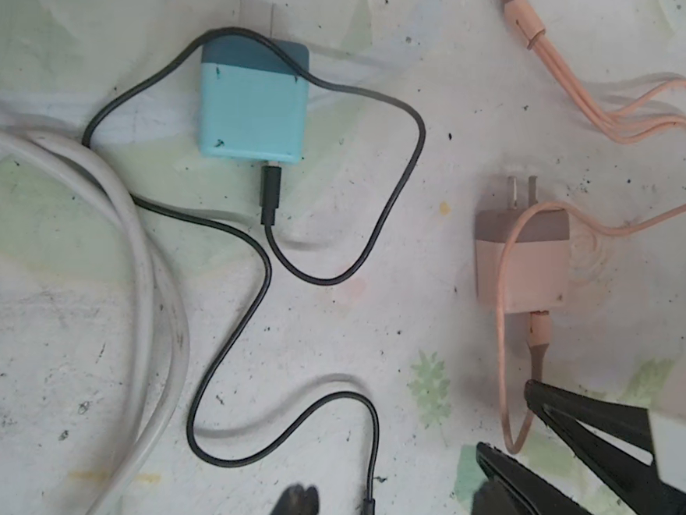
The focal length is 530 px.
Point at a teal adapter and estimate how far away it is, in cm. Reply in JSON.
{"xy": [254, 97], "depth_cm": 20.4}
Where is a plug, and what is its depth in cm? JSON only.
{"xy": [540, 250], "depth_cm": 25.4}
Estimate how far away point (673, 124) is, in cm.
31.4
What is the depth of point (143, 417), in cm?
21.5
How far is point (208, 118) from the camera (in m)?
0.20
